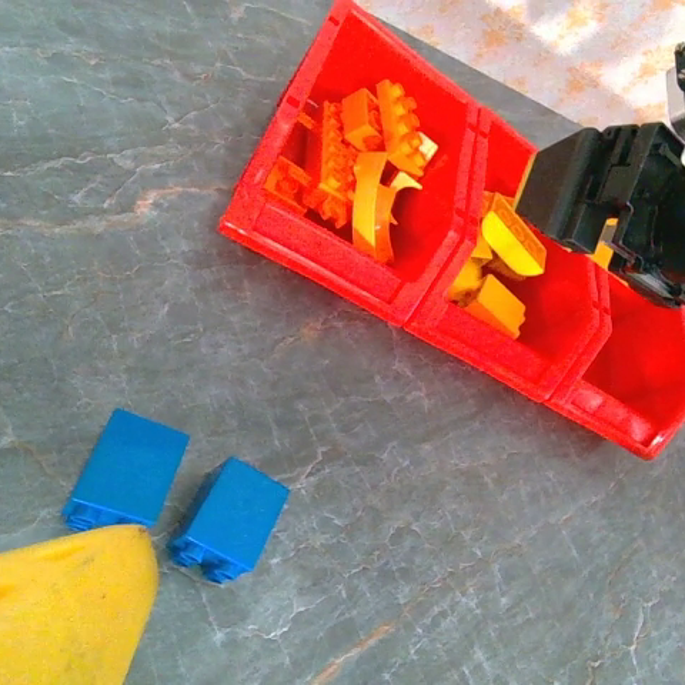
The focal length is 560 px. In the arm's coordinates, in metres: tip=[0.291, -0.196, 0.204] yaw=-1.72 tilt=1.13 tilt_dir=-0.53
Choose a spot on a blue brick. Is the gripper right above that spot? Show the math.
Blue brick: pixel (129, 474)
Going straight down, the gripper lands at: (136, 627)
Error right in the image ≈ -0.023 m
Error up in the image ≈ 0.051 m
Image right, in the arm's axes = (cos(yaw), sin(yaw)) = (cos(-1.72), sin(-1.72)) = (-0.149, -0.989)
Image up, in the arm's axes = (-sin(yaw), cos(yaw)) = (0.989, -0.149)
Move = error right × image right + error up × image up = -0.023 × (-0.149, -0.989) + 0.051 × (0.989, -0.149) = (0.054, 0.015) m
Target = tip + move = (0.291, -0.196) + (0.054, 0.015) = (0.345, -0.181) m
Distance to move = √(0.054² + 0.015²) = 0.056 m
Lined up (within 0.02 m)? 0.056 ≥ 0.02, so no
